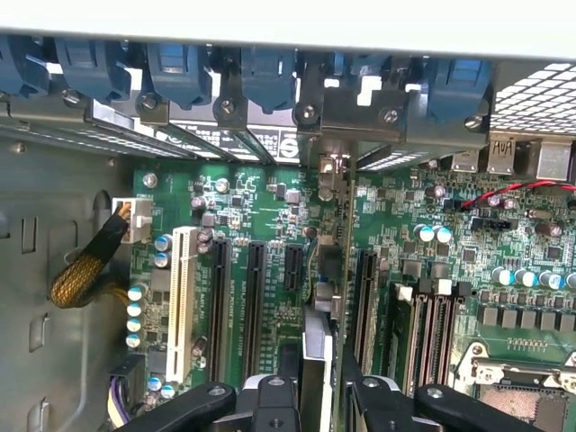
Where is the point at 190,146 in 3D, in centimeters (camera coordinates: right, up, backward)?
(-4.0, 3.1, -14.7)

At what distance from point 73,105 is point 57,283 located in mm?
81

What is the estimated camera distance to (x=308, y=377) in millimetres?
125

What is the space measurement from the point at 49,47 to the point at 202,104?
3.8 cm

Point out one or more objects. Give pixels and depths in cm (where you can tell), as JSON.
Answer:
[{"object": "motherboard", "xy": [405, 261], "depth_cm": 19.8}, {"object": "gpu", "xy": [323, 297]}]

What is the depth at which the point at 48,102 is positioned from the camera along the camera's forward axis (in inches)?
3.56

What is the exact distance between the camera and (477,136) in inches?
3.43

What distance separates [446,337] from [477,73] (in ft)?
0.545

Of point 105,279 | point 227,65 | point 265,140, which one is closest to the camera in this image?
point 227,65

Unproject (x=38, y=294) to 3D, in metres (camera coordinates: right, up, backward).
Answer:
(-0.104, -0.031, -0.147)

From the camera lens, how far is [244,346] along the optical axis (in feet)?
0.675

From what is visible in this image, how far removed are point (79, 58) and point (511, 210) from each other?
20.9cm

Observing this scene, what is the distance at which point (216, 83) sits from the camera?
3.43 inches

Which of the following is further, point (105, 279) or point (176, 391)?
point (176, 391)

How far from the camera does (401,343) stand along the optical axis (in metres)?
0.179

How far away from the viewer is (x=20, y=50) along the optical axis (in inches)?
3.11

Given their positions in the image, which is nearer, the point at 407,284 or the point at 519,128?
the point at 519,128

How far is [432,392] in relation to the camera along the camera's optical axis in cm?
9.9
